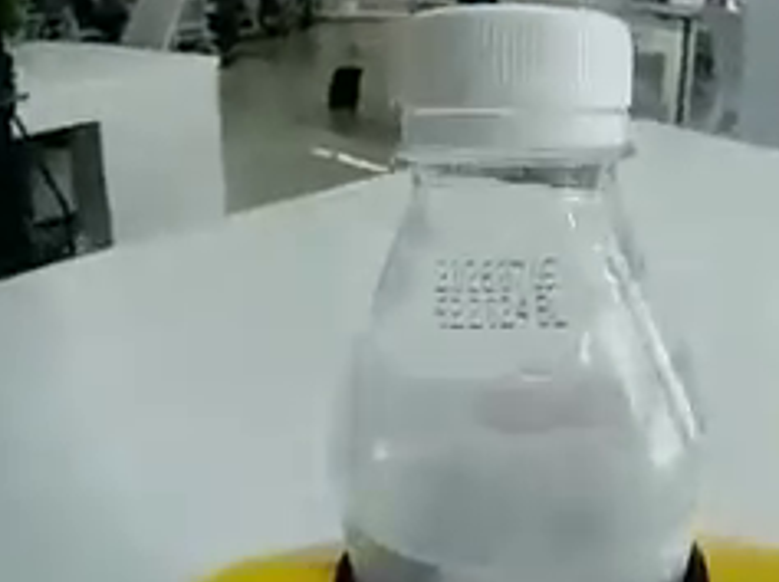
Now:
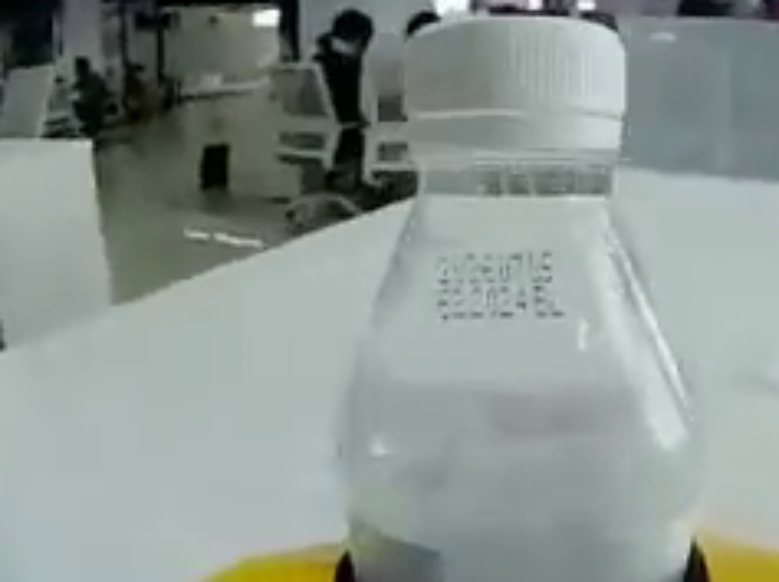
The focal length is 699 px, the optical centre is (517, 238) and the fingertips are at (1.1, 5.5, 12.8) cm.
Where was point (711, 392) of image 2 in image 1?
[753, 377]
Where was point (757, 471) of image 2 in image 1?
out of view
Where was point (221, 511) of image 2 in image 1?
[282, 437]
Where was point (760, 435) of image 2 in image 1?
out of view
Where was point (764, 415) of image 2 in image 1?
out of view
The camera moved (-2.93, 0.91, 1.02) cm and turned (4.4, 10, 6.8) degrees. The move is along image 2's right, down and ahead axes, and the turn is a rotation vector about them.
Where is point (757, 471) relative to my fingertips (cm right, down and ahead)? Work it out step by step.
Match in image 1: out of view, so can't triangulate
Depth by eye ≈ 29.5 cm
Right of the camera ≈ 11.0 cm
Down from the camera ≈ 10.7 cm
From the fingertips = (right, down, depth) - fingertips = (11.0, 10.7, 29.5) - (1.1, 5.5, 12.8) = (9.9, 5.2, 16.7) cm
Between the fingers? no
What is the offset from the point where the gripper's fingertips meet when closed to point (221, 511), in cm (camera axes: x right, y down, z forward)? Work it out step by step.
Match in image 1: (282, 437)
Lens distortion: too large to triangulate
Depth by eye ≈ 26.5 cm
Right of the camera ≈ -12.8 cm
Down from the camera ≈ 11.8 cm
From the fingertips = (right, down, depth) - fingertips = (-12.8, 11.8, 26.5) - (1.1, 5.5, 12.8) = (-13.9, 6.3, 13.7) cm
Between the fingers? no
